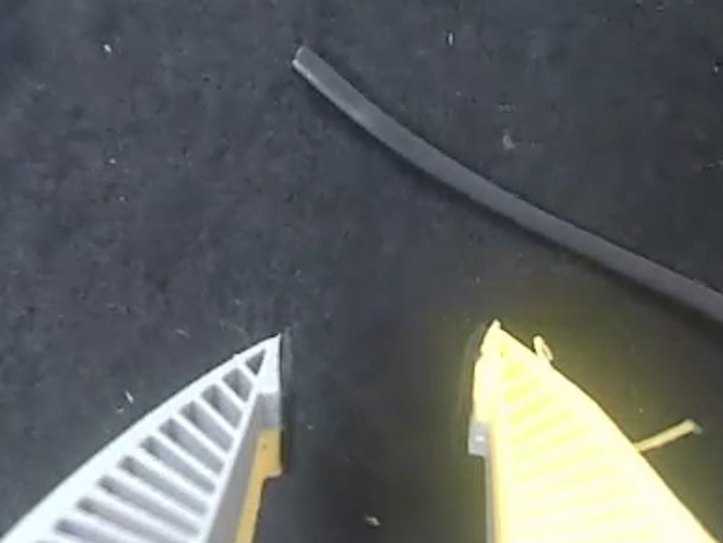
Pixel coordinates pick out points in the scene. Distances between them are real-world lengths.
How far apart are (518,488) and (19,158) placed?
103 millimetres

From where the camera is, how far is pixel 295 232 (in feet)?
0.490

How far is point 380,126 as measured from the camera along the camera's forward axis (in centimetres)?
15.2

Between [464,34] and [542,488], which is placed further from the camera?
[464,34]

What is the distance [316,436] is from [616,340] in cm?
5.6

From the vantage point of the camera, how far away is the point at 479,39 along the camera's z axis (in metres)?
0.156

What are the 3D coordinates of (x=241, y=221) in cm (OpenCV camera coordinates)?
(-2.1, -0.9, 14.9)

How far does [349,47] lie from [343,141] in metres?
0.018

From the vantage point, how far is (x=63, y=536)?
0.099 metres

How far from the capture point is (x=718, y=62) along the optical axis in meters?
0.159

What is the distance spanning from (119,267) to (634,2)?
0.353 feet

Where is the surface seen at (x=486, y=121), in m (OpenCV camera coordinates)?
(0.023, -0.028, 0.154)

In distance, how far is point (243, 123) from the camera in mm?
151

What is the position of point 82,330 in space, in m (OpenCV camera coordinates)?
(-0.047, 0.010, 0.145)

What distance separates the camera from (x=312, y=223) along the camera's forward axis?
0.150 meters

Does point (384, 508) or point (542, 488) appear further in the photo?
point (384, 508)

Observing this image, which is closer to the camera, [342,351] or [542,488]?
[542,488]

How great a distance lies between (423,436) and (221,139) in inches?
2.49

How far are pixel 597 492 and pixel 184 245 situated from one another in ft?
0.276

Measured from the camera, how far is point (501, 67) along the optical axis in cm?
15.6

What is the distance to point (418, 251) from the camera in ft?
0.494
